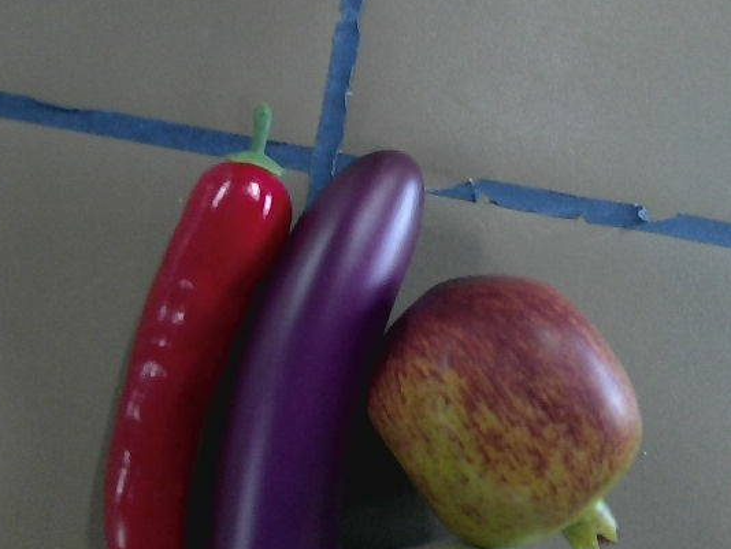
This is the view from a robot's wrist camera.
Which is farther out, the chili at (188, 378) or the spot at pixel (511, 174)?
The spot at pixel (511, 174).
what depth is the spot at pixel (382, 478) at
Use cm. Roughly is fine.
Around 22 centimetres.
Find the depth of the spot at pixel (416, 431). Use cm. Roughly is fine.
Around 17 centimetres.
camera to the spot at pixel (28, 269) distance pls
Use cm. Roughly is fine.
Around 22 centimetres.
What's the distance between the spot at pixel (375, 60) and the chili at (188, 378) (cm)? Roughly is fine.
Around 14 centimetres.
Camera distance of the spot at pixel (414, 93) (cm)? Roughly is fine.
Around 24 centimetres.
